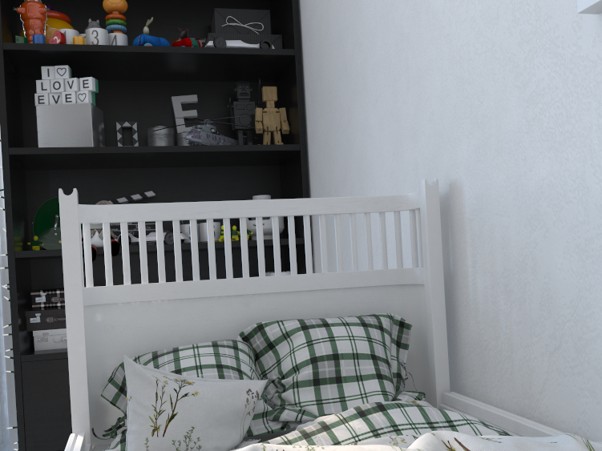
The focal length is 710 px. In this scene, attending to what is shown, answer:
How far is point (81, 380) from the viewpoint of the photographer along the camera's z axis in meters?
1.14

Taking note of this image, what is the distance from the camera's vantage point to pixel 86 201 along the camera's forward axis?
8.06 ft

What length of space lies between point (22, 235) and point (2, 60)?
531 mm

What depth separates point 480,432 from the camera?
860 millimetres

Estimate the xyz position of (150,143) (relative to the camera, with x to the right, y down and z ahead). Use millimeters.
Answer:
(-507, -274, 2424)

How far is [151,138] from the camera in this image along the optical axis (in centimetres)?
242

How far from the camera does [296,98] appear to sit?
7.64 feet

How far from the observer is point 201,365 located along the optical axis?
1137 mm

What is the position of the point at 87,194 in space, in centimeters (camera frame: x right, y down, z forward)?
(-73, -11, 246)

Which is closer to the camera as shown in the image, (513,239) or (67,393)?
(513,239)

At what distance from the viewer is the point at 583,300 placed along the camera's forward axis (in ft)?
3.06

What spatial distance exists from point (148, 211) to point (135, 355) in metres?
0.26

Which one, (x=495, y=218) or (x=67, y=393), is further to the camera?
(x=67, y=393)

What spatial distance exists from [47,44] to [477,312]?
155 cm

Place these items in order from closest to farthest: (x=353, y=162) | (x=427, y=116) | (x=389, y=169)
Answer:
(x=427, y=116) < (x=389, y=169) < (x=353, y=162)

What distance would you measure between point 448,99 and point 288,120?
118cm

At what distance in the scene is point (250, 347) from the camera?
1.26 meters

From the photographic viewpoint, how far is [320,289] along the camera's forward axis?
1.36m

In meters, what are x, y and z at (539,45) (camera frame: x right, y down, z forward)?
(0.34, -0.26, 1.02)

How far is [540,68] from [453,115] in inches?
11.1

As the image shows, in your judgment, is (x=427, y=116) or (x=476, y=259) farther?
(x=427, y=116)

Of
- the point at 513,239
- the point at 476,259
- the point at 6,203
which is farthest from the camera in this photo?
the point at 6,203

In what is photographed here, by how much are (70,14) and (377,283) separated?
5.47 feet
